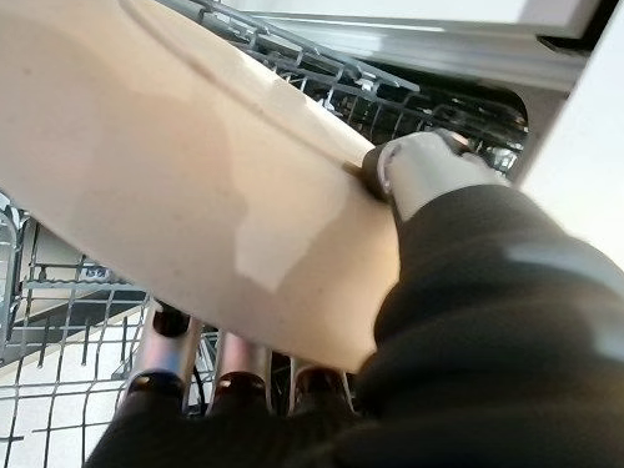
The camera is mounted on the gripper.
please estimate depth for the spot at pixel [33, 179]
0.070 metres

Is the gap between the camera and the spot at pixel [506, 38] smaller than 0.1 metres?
No

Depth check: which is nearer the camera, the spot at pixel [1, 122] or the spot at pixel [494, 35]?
The spot at pixel [1, 122]

